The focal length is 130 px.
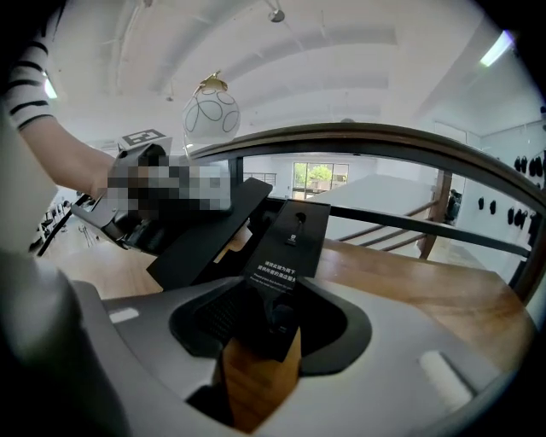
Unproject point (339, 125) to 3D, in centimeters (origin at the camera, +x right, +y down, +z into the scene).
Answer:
(19.2, -25.5, 29.3)

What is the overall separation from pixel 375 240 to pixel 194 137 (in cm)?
210.1

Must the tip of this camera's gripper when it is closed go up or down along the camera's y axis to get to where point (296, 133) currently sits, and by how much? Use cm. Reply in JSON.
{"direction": "up", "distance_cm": 31.3}

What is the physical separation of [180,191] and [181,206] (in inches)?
0.67

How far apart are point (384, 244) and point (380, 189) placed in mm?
767

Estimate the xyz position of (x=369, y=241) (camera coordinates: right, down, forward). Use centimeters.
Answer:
(135.4, 36.0, 150.6)

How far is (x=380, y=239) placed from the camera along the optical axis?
145.7 cm

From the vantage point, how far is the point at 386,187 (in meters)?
1.419

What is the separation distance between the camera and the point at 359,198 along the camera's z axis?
61.62 inches

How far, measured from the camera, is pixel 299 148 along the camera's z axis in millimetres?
380

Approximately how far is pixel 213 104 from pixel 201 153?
498 millimetres

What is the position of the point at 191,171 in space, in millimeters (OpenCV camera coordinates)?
(-89, -50, 127)

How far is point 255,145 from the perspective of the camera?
0.461m

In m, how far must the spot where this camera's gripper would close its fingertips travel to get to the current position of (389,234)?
2.064

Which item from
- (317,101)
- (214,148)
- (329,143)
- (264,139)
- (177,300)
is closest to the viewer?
(177,300)

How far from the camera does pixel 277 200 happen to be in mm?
463

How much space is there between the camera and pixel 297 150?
386 millimetres

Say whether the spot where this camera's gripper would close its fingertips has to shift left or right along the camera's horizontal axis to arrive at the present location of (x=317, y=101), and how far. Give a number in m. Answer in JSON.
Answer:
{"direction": "right", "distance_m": 1.631}

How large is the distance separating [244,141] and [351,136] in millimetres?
390

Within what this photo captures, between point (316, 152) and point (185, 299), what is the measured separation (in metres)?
0.430

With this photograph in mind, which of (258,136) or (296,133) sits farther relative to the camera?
(258,136)

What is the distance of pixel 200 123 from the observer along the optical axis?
0.236m

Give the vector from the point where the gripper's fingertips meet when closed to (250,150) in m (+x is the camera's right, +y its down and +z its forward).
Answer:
(-0.077, -0.315, 0.376)

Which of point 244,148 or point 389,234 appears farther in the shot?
point 389,234

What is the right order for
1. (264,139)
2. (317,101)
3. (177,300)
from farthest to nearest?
(317,101) → (264,139) → (177,300)

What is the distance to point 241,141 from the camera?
1.597 feet

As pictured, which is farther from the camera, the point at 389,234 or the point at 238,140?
the point at 389,234
